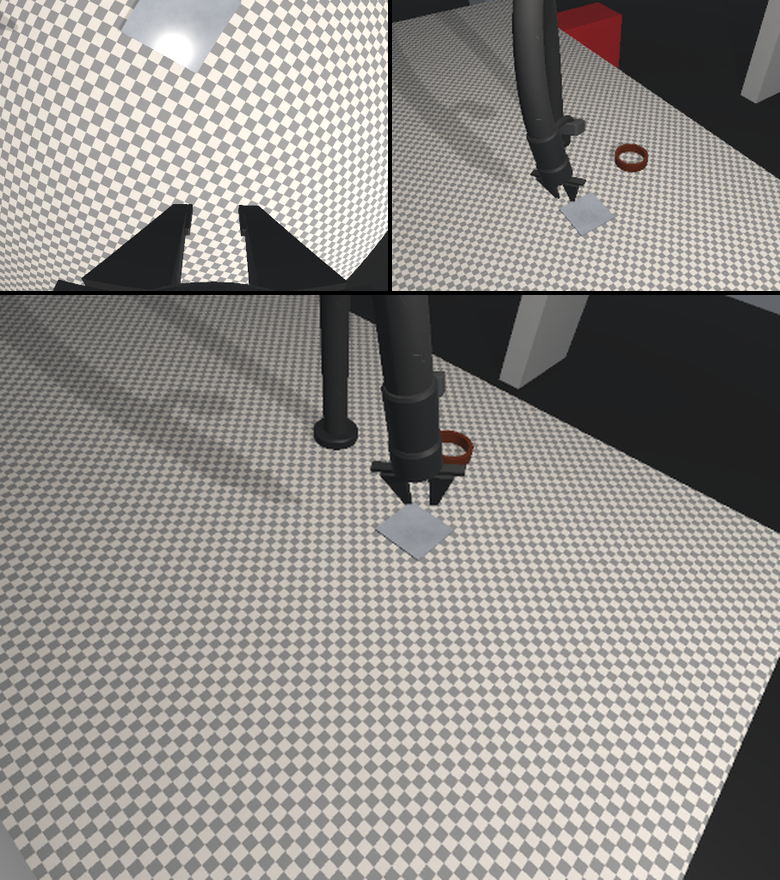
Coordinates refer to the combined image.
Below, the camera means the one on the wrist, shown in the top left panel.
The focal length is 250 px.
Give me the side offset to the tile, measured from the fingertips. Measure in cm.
4.0 centimeters left.

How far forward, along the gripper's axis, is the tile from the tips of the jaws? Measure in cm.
18.3 centimeters.

